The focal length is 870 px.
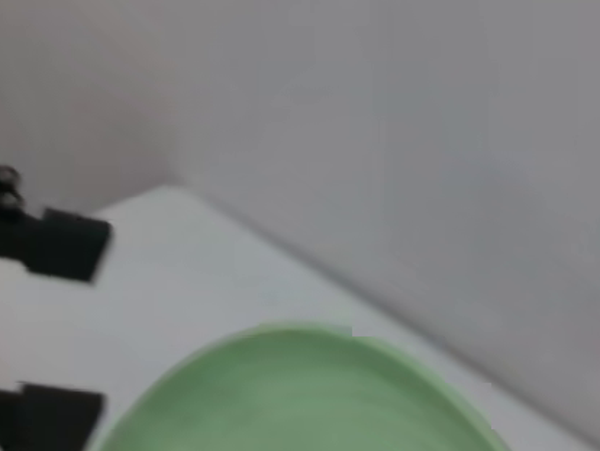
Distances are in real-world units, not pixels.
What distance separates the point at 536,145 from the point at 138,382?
28.9cm

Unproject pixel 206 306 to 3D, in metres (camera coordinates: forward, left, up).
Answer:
(0.622, 0.065, -0.057)

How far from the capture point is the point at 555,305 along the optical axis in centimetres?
48.5

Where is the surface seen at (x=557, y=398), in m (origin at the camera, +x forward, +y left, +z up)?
(0.519, -0.154, -0.104)

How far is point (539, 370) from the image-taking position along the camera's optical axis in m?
0.520

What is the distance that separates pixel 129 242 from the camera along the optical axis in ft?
2.278

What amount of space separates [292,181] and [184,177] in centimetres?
15.6

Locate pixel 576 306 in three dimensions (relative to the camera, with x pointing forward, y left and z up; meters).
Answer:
(0.474, -0.152, -0.045)

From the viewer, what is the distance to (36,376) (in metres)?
0.576

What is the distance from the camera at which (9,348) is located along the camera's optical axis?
0.603 metres

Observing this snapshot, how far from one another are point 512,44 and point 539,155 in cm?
6.0

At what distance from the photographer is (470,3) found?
0.433 metres

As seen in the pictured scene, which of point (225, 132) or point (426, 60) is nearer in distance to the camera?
point (426, 60)

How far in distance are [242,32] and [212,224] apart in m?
0.177

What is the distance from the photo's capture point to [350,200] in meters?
0.588

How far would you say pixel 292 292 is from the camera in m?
0.628

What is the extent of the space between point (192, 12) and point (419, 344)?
28.1cm

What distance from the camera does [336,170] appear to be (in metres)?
0.584

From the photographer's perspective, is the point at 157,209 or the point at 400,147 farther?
the point at 157,209

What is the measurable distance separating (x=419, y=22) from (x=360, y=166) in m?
0.123
